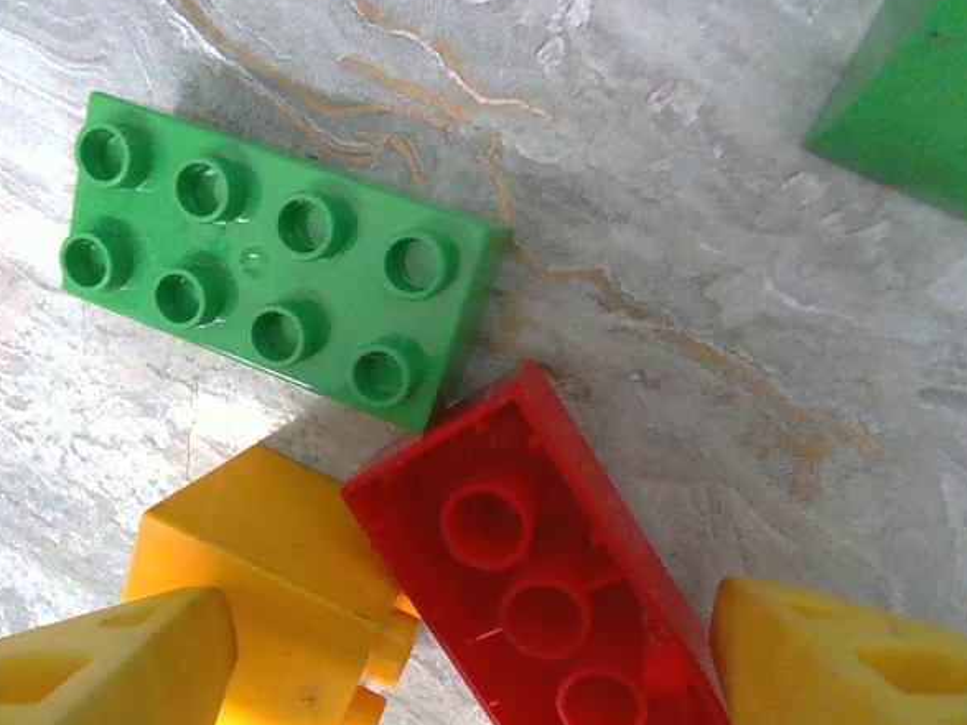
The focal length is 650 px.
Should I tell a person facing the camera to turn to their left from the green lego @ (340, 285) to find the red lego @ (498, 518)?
yes

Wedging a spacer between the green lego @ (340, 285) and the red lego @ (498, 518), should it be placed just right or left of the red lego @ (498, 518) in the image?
left

